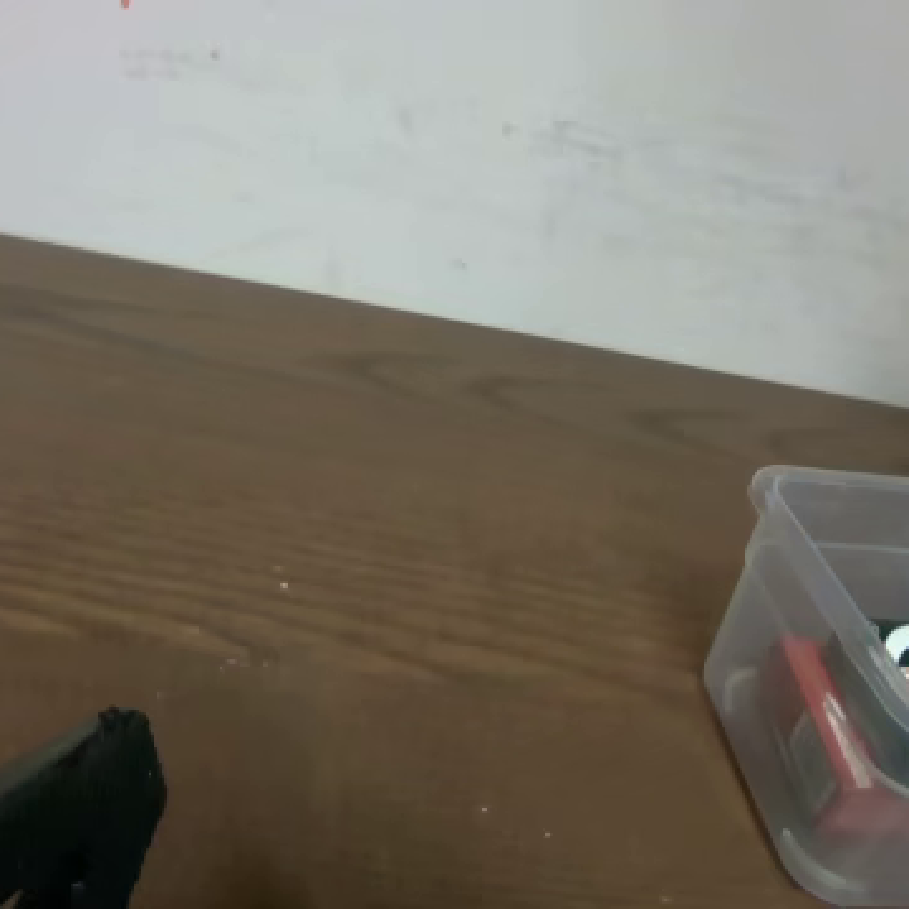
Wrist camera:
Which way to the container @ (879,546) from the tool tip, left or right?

To line up with the container @ (879,546), the gripper must shift right.

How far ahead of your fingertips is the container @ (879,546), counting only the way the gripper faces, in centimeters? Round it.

Counting only the direction the gripper points, the container @ (879,546) is ahead of the jaw tips by 22 centimeters.

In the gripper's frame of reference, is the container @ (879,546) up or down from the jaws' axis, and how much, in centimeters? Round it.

The up/down offset of the container @ (879,546) from the tool axis, in the gripper frame, is 11 centimeters down.

